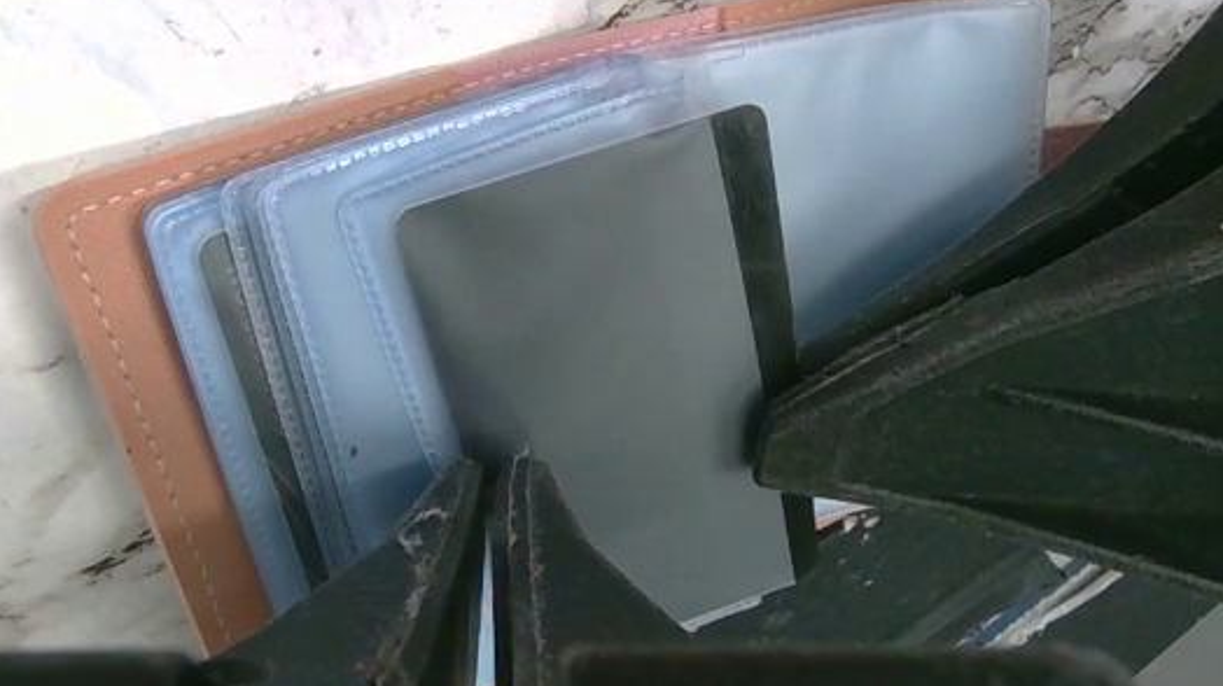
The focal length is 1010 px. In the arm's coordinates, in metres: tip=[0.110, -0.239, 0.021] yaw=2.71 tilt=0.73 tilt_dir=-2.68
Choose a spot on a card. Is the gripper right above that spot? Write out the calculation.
Card: at (596, 341)
Where the gripper would land: (454, 446)
Gap right in the picture ≈ 0.015 m
Gap up in the picture ≈ 0.020 m
Picture right, in the arm's axes = (cos(yaw), sin(yaw)) = (cos(2.71), sin(2.71)) = (-0.908, 0.418)
Picture up, in the arm's axes = (-sin(yaw), cos(yaw)) = (-0.418, -0.908)
Move = gap right · picture right + gap up · picture up = 0.015 · (-0.908, 0.418) + 0.020 · (-0.418, -0.908) = (-0.022, -0.012) m
New position = tip + move = (0.110, -0.239) + (-0.022, -0.012) = (0.088, -0.251) m
Length of the move = √((-0.022)² + (-0.012)²) = 0.025 m
Lined up (within 0.02 m)? 0.025 ≥ 0.02, so no
